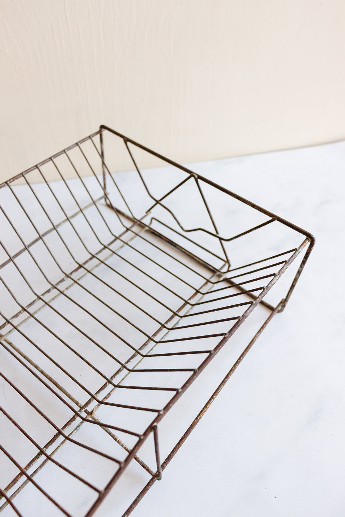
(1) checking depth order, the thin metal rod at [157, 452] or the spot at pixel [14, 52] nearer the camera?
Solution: thin metal rod at [157, 452]
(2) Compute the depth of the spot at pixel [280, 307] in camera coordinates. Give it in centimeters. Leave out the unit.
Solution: 116.6
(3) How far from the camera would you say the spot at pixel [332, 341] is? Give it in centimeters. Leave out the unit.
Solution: 114.1
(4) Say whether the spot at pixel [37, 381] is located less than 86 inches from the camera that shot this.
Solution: yes
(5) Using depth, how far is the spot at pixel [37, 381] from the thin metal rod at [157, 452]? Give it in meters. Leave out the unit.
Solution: 0.274
